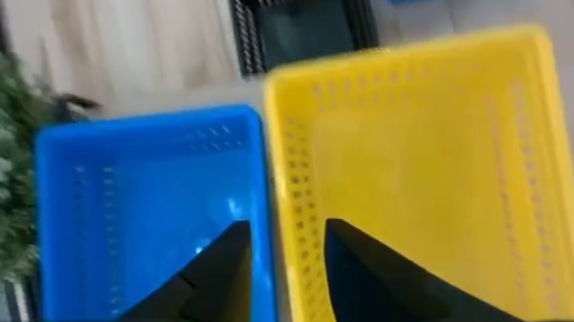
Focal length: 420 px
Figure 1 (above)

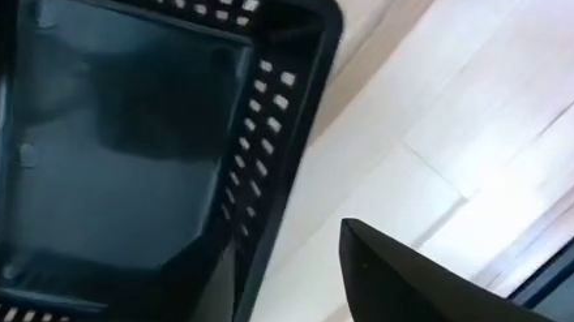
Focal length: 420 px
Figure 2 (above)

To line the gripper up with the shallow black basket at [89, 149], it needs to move 0.072 meters to the left.
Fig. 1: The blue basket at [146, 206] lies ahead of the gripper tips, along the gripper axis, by 0.140 meters.
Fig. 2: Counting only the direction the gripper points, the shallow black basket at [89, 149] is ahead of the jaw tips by 0.060 meters.
